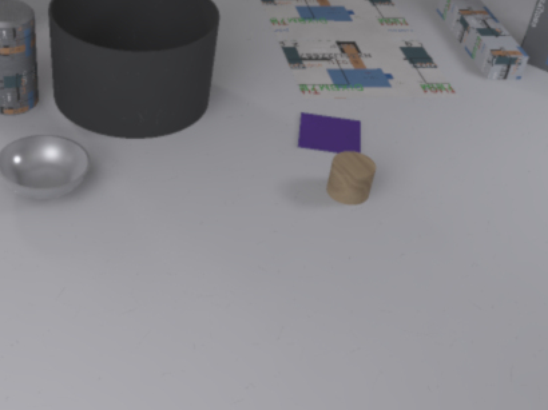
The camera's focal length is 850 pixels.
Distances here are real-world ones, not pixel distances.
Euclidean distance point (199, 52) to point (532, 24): 51.3 centimeters.
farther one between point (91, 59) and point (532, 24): Point (532, 24).
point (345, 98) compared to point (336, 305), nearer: Point (336, 305).
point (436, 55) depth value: 123.2 centimeters.
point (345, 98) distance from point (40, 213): 44.1 centimeters.
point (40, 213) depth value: 85.6 centimeters.
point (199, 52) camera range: 95.3 centimeters.
